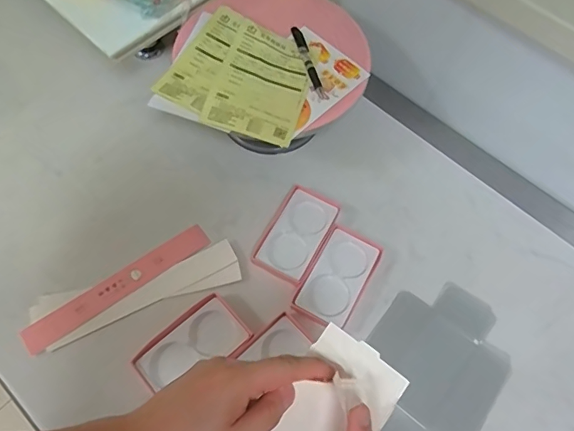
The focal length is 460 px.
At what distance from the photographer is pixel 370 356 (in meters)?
0.362

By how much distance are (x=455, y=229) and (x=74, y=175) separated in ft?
2.007

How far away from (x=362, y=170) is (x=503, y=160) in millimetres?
244

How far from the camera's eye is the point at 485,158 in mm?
813

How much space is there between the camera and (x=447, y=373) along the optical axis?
2.088 ft

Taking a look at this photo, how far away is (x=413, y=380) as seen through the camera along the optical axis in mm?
630

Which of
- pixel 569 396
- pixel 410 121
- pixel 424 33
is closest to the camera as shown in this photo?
pixel 569 396

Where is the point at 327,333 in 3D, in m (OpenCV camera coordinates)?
(0.033, 0.096, 0.379)

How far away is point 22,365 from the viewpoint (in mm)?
605

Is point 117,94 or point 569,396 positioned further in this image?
point 117,94

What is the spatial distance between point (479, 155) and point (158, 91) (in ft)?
1.791

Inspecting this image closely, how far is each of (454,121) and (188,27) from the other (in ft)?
1.530

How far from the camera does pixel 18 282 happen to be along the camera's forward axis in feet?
2.177

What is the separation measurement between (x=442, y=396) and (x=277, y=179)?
397mm

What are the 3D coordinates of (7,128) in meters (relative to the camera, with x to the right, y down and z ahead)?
(-0.458, -0.143, 0.761)

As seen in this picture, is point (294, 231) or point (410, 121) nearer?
point (294, 231)

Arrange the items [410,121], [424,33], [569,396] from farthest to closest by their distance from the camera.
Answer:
[410,121] > [424,33] > [569,396]

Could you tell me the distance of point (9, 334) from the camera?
62.6 centimetres

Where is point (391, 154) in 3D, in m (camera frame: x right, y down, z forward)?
(0.177, -0.104, 0.786)

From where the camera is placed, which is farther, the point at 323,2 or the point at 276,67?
the point at 323,2

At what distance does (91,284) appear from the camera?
2.182 feet

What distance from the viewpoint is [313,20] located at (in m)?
0.759

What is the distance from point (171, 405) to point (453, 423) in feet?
1.427
